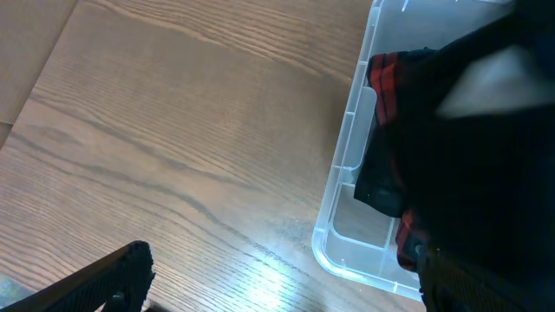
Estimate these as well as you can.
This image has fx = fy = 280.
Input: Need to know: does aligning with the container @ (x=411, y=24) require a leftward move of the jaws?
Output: no
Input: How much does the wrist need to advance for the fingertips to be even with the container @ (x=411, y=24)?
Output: The container @ (x=411, y=24) is 0.369 metres ahead.
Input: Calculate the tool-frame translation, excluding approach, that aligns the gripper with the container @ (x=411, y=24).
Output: Move the gripper 0.187 metres right and 0.066 metres up.
